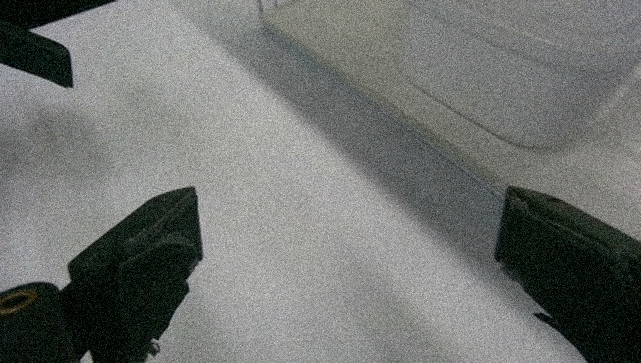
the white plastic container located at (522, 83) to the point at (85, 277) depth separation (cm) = 9.7
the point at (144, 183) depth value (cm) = 20.9
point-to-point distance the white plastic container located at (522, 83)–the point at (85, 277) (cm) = 17.8
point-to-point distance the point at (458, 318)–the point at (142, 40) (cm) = 34.6
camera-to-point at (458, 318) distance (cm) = 14.9
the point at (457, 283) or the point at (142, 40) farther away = point at (142, 40)
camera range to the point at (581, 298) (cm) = 6.8
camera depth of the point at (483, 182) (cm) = 18.4
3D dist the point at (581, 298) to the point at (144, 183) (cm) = 21.9
